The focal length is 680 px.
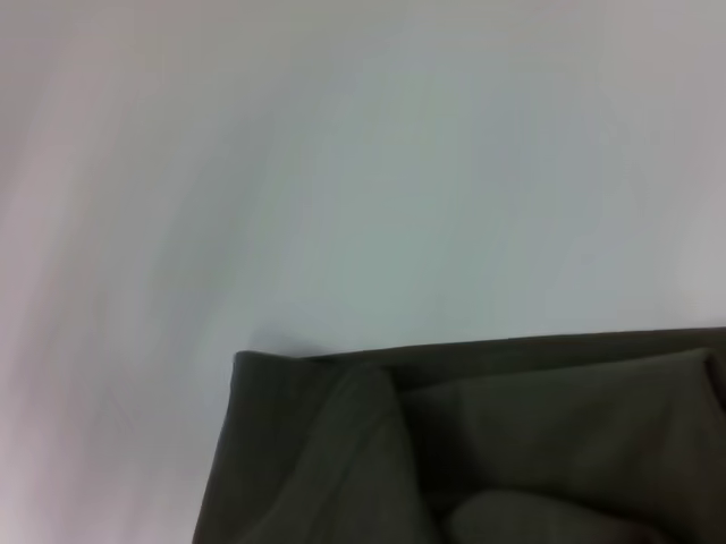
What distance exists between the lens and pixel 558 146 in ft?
0.967

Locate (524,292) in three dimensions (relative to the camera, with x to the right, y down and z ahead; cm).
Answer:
(6.4, 0.8, 28.5)

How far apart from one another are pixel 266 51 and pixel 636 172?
0.830ft

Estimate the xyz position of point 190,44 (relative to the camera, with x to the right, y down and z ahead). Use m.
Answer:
(-0.125, -0.160, 0.482)

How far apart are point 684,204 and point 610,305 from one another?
46 millimetres

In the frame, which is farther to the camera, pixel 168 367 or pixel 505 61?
pixel 168 367

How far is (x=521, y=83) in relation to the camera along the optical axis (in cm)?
31.5

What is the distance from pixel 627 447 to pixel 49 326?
400mm

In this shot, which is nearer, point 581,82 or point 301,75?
point 581,82

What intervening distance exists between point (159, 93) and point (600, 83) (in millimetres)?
317

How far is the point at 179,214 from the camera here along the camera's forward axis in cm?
43.4

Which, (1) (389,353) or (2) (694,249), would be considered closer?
(2) (694,249)

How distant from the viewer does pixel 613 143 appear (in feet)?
0.924

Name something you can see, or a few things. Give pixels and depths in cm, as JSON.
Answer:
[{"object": "shirt", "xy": [511, 443], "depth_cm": 26.4}]

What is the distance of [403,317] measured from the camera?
1.038ft

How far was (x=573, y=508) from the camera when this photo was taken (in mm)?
241

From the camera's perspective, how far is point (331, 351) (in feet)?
1.100

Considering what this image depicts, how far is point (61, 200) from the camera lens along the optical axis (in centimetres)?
52.8
